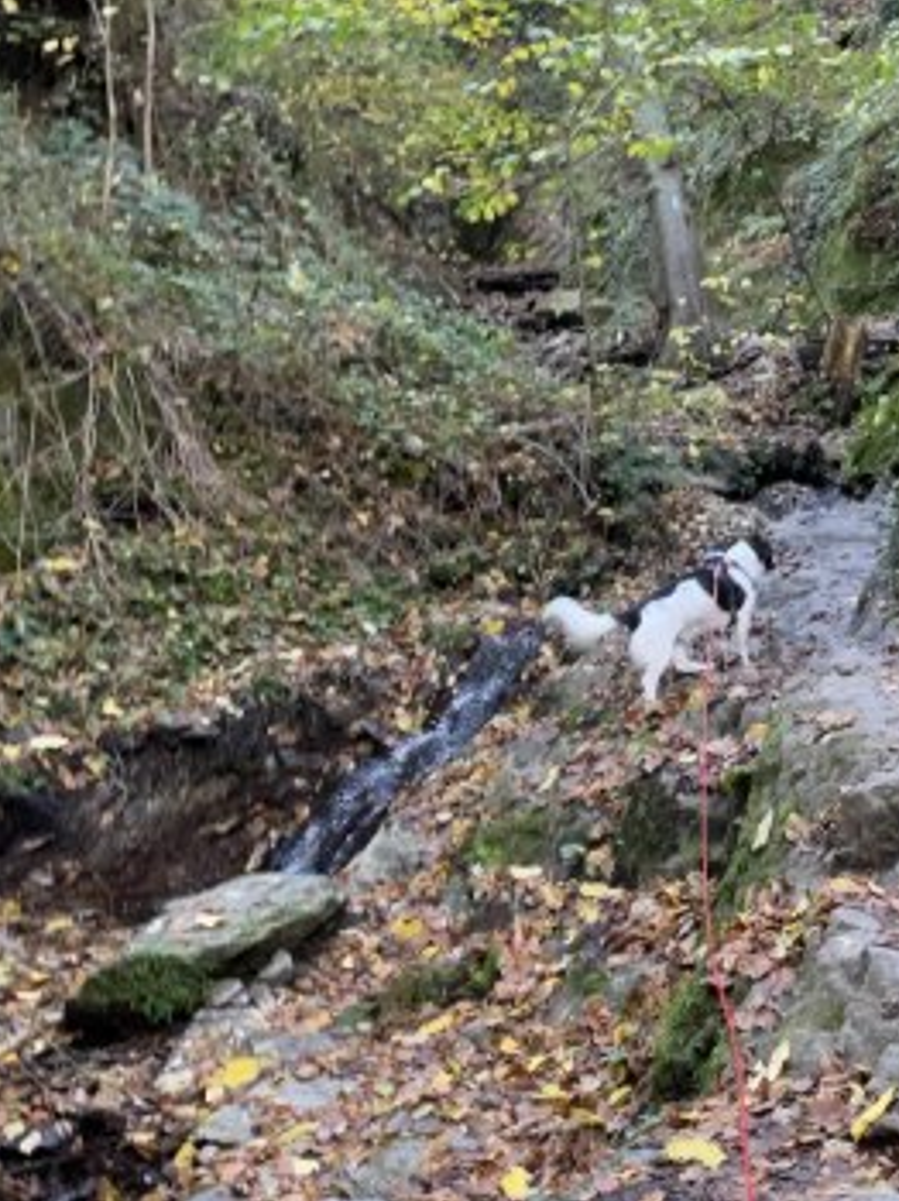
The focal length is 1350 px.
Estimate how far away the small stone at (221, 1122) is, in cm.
568.0
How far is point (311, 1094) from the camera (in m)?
5.86
